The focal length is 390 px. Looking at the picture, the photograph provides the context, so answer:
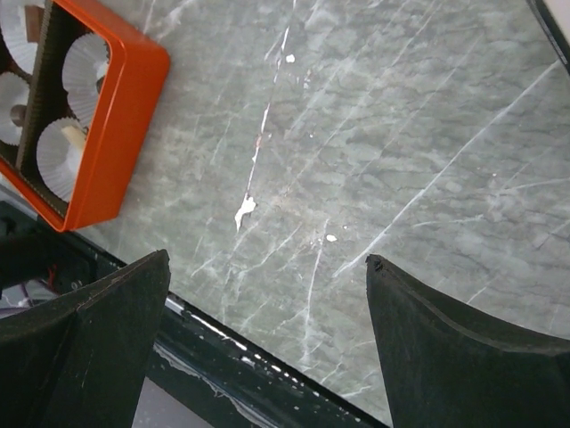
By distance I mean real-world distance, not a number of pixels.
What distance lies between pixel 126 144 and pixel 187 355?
23.0cm

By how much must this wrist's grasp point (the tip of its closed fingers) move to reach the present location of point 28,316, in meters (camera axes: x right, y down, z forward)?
(-0.049, 0.005, -0.065)

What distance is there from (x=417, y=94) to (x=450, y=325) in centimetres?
21.5

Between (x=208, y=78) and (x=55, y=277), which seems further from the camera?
(x=55, y=277)

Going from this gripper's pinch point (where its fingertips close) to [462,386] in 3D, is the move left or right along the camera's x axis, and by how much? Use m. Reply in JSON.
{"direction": "right", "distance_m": 0.040}

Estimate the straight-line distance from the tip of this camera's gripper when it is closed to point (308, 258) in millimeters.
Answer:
179

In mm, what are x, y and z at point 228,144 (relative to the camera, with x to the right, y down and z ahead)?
(-50, -60, 337)

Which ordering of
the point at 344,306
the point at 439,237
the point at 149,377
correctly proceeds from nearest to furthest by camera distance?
the point at 439,237, the point at 344,306, the point at 149,377

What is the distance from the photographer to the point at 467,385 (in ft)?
0.23

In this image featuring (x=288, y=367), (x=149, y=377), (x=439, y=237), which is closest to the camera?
(x=439, y=237)

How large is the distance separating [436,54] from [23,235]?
49.5 centimetres

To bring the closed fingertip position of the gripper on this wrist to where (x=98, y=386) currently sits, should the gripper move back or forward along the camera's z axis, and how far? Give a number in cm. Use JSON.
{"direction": "back", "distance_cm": 5.7}

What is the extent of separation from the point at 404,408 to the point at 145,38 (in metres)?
0.35

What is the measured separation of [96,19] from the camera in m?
0.32

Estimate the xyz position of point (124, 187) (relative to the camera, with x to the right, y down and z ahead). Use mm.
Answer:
(-169, -28, 402)

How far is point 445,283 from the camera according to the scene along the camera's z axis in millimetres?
278

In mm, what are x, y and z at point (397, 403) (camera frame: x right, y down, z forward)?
(32, 53, 109)

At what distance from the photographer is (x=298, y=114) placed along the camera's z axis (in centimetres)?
30.2

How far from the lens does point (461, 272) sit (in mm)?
271

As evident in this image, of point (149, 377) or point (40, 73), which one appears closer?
point (40, 73)

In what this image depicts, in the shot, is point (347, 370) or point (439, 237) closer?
point (439, 237)

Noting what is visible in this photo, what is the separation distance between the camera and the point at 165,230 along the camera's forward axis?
0.40m

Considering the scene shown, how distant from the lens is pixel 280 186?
12.69 inches

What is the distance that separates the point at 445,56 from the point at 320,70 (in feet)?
0.28

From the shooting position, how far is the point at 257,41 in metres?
0.30

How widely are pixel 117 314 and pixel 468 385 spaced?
0.08 metres

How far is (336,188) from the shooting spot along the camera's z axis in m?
0.30
